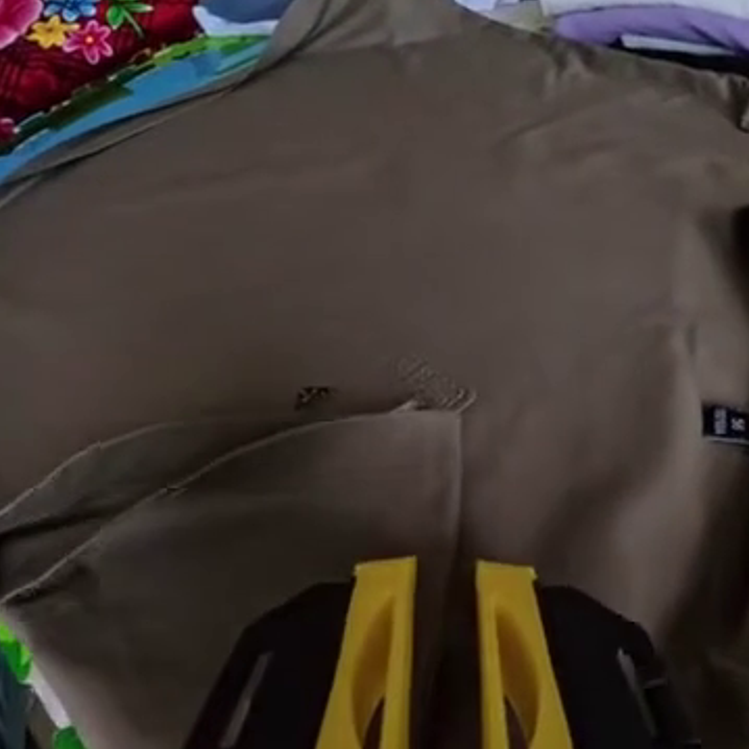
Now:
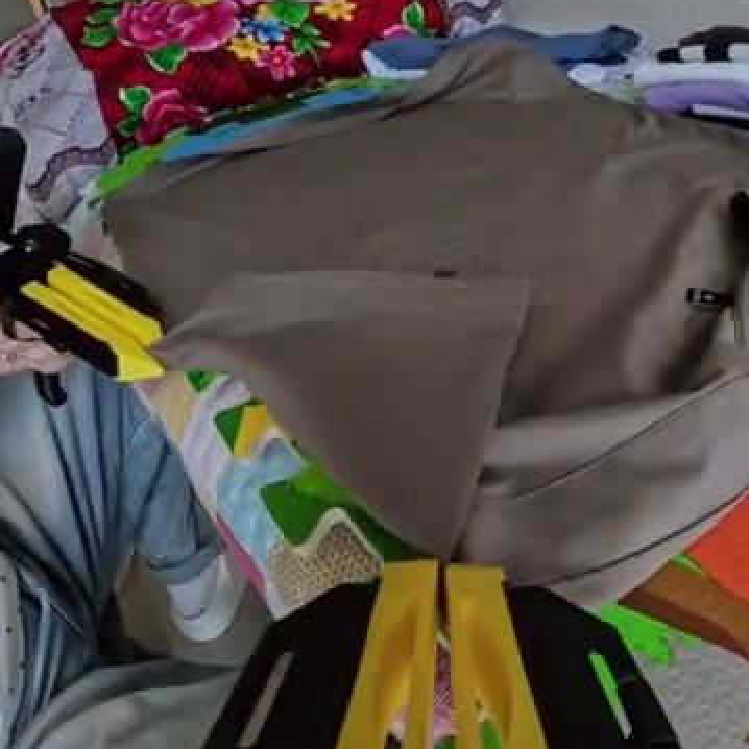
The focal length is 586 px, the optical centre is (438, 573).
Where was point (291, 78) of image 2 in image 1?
[109, 58]
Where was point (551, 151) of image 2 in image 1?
[453, 125]
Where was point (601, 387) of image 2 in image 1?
hidden
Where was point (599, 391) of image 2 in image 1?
hidden
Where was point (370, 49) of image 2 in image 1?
[202, 4]
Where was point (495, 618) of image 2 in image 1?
moved
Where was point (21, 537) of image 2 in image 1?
out of view
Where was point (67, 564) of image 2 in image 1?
out of view
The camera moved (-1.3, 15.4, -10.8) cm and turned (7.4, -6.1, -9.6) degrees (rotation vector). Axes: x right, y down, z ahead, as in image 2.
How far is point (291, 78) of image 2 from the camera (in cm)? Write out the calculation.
In image 1: (109, 58)
Lens distortion: too large to triangulate
Depth ≈ 75.3 cm
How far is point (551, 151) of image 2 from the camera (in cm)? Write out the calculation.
In image 1: (453, 125)
Lens distortion: too large to triangulate
Depth ≈ 49.4 cm
